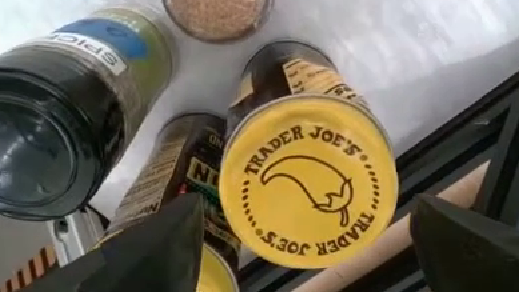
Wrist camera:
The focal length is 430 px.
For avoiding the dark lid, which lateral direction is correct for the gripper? right
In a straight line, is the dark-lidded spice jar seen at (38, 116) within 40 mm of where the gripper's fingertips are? no
